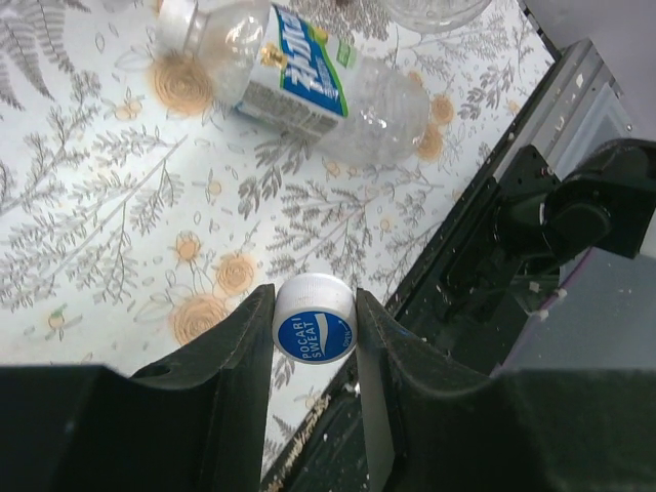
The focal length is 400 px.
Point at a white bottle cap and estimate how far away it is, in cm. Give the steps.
Location: (315, 320)
Endpoints: (314, 274), (314, 363)
Apparent size = 363 - 274 = 89 px
Actual size ≈ 3.1 cm
Depth = focal length * actual size / apparent size = 400 * 3.1 / 89 = 13.9 cm
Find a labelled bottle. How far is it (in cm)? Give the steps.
Location: (277, 67)
Endpoints: (267, 121), (314, 27)
Apparent size = sqrt((314 - 267)^2 + (121 - 27)^2) = 105 px
Actual size ≈ 6.8 cm
Depth = focal length * actual size / apparent size = 400 * 6.8 / 105 = 25.9 cm
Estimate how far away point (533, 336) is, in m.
0.426
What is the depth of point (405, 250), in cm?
36.1
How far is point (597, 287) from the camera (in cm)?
47.9
